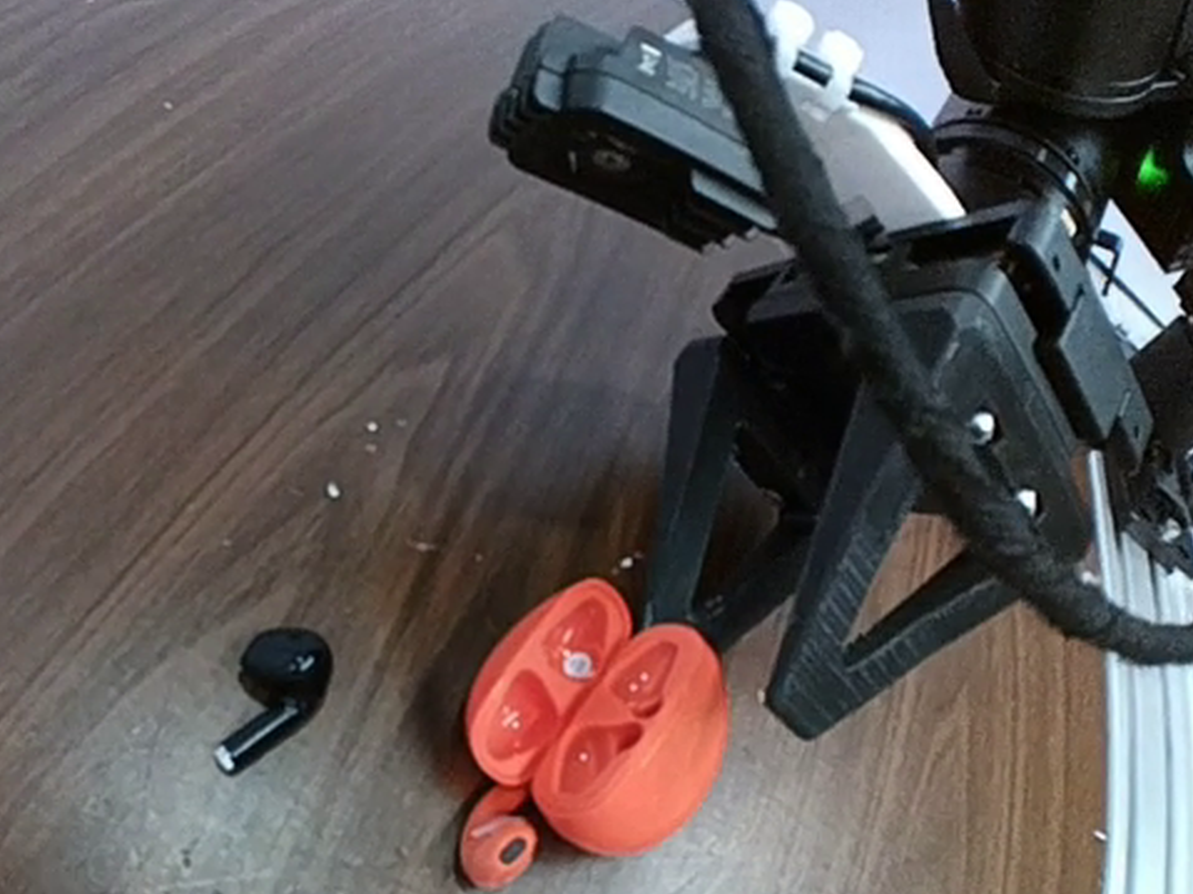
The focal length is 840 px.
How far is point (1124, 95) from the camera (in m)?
0.135
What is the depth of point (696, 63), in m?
0.131
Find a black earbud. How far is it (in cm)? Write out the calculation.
Position in the image: (290, 663)
Edge pixels: (260, 759), (298, 627)
Span in the image = √((298 - 260)² + (759 - 627)²) = 137 px
Actual span ≈ 2.7 cm
Depth = focal length · actual span / span in the image = 840 · 2.7 / 137 = 16.6 cm
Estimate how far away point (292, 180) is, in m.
0.246
